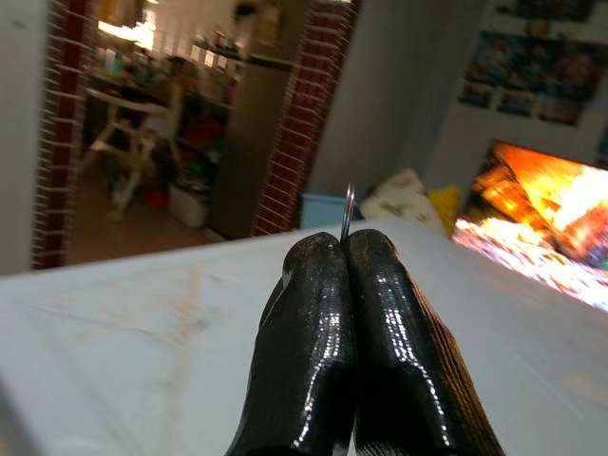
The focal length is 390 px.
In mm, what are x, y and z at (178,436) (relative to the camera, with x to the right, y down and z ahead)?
(-64, 109, 194)

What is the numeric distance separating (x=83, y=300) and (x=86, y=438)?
0.116 meters

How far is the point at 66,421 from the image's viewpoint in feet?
0.611

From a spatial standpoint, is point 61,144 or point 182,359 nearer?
point 182,359

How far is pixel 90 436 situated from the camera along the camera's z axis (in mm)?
182

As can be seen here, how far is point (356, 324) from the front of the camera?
0.214 ft

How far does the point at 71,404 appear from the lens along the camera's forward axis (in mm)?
195

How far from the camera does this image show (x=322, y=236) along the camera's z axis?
9.2 cm

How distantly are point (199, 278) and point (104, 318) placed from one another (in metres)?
0.099

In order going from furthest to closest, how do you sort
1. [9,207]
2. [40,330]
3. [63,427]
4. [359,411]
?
[9,207] > [40,330] > [63,427] > [359,411]

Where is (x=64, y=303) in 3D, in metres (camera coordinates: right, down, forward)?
(-0.164, 0.056, 0.263)

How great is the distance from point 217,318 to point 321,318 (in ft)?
0.846

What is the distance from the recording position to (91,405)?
197 millimetres

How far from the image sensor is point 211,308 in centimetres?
31.2

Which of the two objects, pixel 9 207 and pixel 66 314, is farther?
pixel 9 207

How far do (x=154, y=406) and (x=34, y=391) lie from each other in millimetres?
60

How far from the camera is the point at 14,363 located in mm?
209
